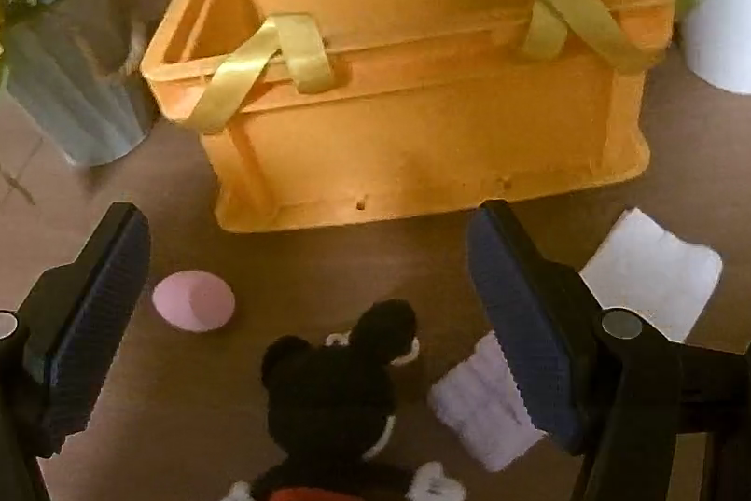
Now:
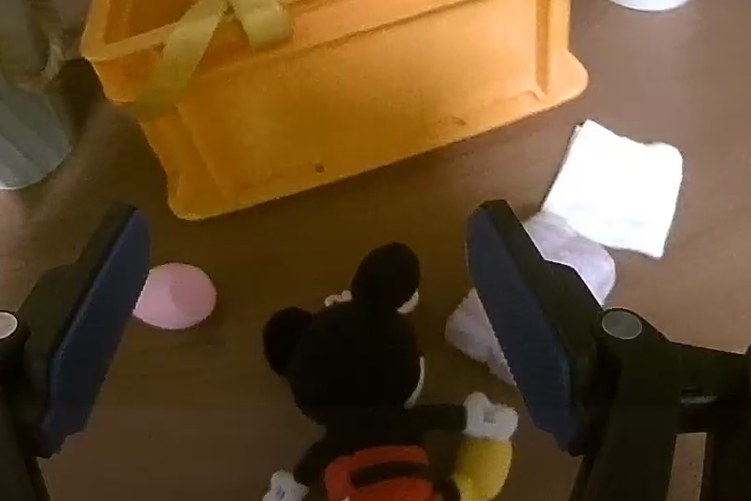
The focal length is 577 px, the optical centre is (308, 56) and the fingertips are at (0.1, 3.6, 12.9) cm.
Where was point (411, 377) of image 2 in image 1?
[377, 431]
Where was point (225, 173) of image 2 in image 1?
[270, 194]
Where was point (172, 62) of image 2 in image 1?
[218, 93]
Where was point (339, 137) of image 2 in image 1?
[383, 180]
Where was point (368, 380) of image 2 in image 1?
[335, 424]
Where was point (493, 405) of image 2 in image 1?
[444, 478]
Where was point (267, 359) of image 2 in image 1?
[261, 377]
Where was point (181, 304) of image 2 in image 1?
[198, 310]
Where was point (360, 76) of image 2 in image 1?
[409, 127]
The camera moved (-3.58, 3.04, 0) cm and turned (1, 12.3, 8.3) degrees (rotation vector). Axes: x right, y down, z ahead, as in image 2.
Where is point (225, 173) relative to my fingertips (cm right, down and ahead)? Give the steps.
Same point in image 1: (270, 194)
Lens distortion: small
Corrected for the turn = (270, 194) rotated by (-1, -12.3, -8.3) degrees = (164, 223)
Parallax in x = 164 - 225 = -61 px
Pixels from centre = 164 - 308 = -144 px
Depth = (focal length * move right - pixels from centre * move ahead) / parallax = (577 * (-3.58) - (-144) * 0) / (-61) = (-2065.66 - 0) / (-61) = -2065.66 / (-61) = 33.9 cm
Right of the camera: about -5.0 cm
Down from the camera: about 7.0 cm
From the fingertips = (right, down, depth) - fingertips = (-5.0, 7.0, 33.9) - (0.1, 3.6, 12.9) = (-5.1, 3.4, 21.0) cm
Between the fingers? no
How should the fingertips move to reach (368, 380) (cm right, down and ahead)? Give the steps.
Same point in image 1: (335, 424)
Lens distortion: large, but it has little effect on this depth
Corrected for the turn = (335, 424) rotated by (-1, -12.3, -8.3) degrees = (265, 441)
Parallax in x = 265 - 368 = -103 px
Pixels from centre = 265 - 308 = -43 px
Depth = (focal length * move right - pixels from centre * move ahead) / parallax = (577 * (-3.58) - (-43) * 0) / (-103) = (-2065.66 - 0) / (-103) = -2065.66 / (-103) = 20.1 cm
Right of the camera: about 2.3 cm
Down from the camera: about 12.8 cm
From the fingertips = (right, down, depth) - fingertips = (2.3, 12.8, 20.1) - (0.1, 3.6, 12.9) = (2.2, 9.2, 7.2) cm
Between the fingers? no
